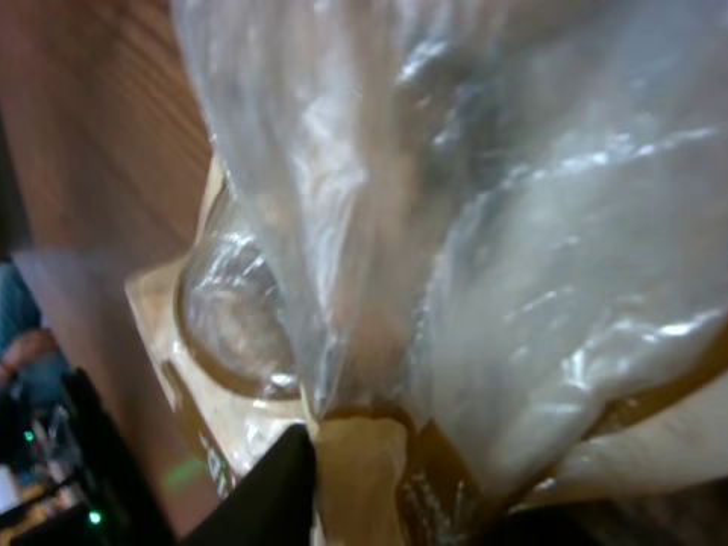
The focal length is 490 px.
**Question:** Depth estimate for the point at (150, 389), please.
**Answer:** 29.6 centimetres.

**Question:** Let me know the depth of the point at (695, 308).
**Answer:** 6.4 centimetres.

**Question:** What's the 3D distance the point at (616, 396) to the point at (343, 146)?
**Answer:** 6.9 centimetres.

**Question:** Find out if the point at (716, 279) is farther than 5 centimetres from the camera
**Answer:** Yes.

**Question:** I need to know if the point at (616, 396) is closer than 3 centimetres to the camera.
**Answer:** No.

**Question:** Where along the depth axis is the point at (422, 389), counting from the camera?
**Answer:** 9.2 centimetres.

